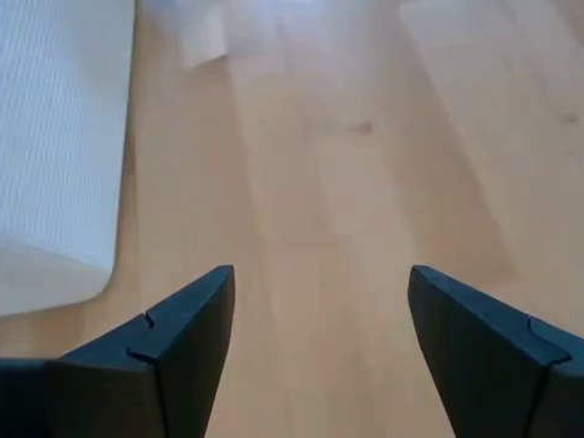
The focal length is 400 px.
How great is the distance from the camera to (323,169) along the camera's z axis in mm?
276

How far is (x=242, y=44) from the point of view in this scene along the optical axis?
343 mm

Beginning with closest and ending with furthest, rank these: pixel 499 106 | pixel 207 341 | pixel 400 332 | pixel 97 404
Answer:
pixel 97 404
pixel 207 341
pixel 400 332
pixel 499 106

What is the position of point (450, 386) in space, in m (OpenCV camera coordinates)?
(0.037, 0.039, 0.092)

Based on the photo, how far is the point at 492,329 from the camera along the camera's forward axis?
0.241ft

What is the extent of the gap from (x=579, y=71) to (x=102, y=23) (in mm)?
381

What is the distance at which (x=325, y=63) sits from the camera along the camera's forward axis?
12.26 inches

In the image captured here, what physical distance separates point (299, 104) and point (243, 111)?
0.151 feet

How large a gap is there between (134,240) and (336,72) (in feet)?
0.659

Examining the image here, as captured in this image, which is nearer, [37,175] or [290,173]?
[37,175]

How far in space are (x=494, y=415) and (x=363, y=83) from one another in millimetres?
261

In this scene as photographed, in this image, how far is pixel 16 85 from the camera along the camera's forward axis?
0.225 meters

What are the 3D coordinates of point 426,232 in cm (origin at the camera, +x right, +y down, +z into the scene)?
(8.1, 0.8, 24.1)

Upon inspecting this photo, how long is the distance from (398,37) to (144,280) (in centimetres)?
26.3

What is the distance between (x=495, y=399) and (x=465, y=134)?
219mm

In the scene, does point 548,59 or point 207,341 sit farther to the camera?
point 548,59

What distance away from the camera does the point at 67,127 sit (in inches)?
10.39

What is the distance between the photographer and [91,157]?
284mm

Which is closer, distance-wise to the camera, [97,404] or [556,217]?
[97,404]

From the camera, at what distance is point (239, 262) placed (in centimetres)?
26.5

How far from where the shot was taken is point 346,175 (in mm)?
270

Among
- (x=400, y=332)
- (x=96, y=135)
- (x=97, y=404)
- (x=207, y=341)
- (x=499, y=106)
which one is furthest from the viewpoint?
(x=96, y=135)

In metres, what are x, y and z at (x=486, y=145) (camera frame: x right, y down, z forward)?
(0.123, -0.047, 0.253)
